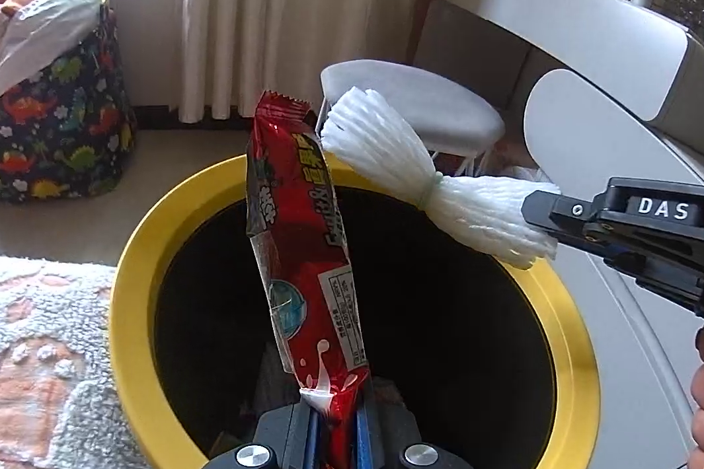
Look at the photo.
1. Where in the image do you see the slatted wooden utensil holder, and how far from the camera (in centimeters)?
not in view
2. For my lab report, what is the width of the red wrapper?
2 centimeters
